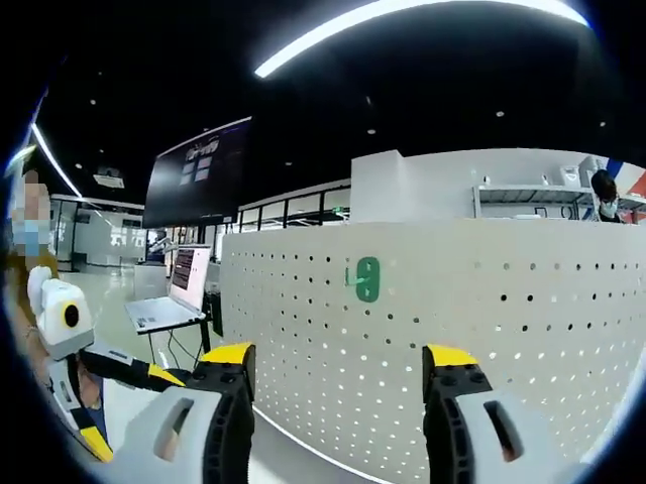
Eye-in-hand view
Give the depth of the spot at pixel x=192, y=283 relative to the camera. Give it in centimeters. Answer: 64.1 centimeters.
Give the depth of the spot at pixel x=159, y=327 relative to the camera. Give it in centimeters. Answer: 43.9 centimeters.
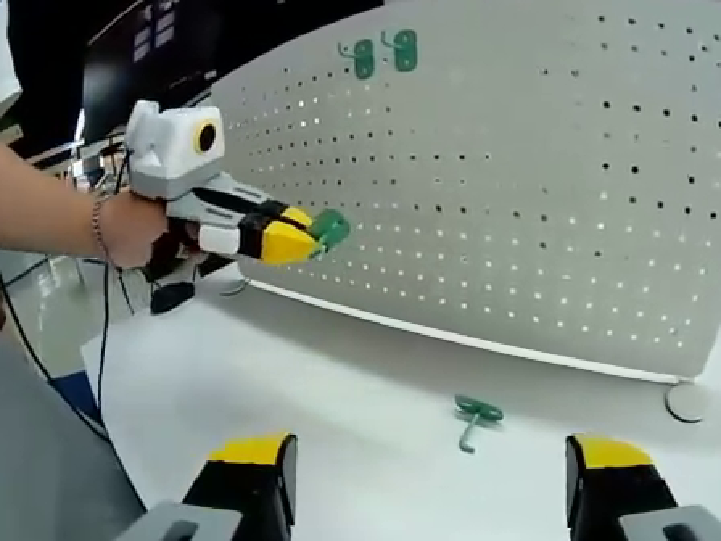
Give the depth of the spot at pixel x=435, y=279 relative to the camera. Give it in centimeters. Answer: 36.1 centimeters.
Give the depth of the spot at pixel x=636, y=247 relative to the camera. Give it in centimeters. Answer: 21.6 centimeters.
